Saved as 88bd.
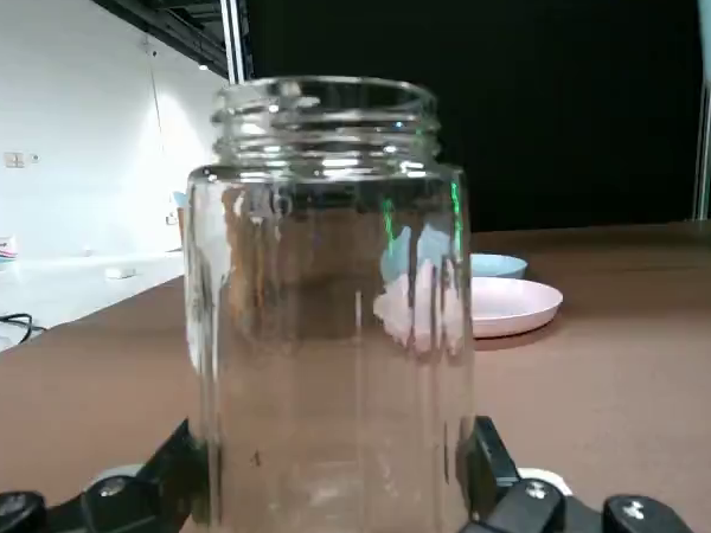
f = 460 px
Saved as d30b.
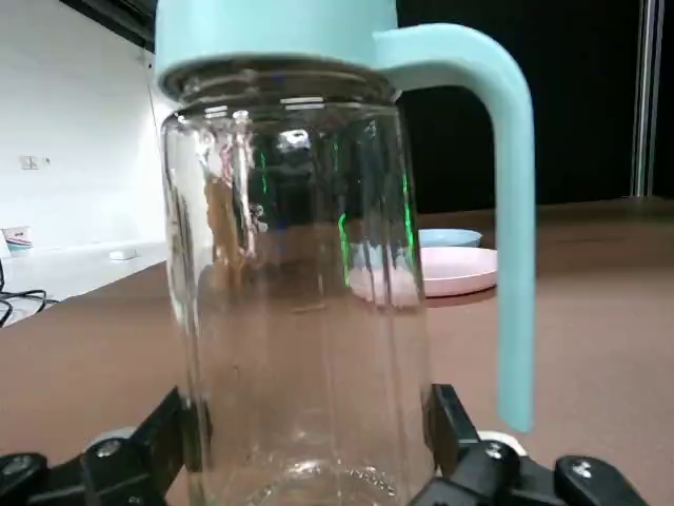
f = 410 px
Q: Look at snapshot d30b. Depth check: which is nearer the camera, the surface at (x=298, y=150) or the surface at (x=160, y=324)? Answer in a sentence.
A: The surface at (x=298, y=150) is the nearer one.
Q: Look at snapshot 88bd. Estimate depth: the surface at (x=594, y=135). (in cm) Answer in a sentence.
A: Its depth is about 112.6 cm.
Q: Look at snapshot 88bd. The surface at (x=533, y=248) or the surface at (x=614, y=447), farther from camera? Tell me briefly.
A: Farther: the surface at (x=533, y=248)
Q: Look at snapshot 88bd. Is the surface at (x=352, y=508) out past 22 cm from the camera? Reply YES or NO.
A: NO
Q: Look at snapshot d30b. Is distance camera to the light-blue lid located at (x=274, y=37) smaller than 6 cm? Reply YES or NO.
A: NO
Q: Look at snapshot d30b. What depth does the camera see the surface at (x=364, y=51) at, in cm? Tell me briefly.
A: 10.1 cm.
